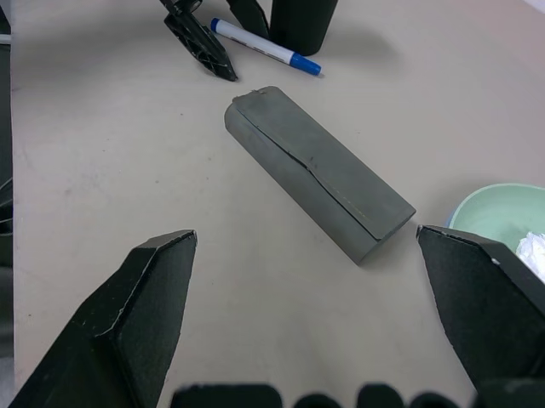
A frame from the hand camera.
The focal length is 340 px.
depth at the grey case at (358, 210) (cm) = 21
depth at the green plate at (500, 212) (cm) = 25
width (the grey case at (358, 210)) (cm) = 5
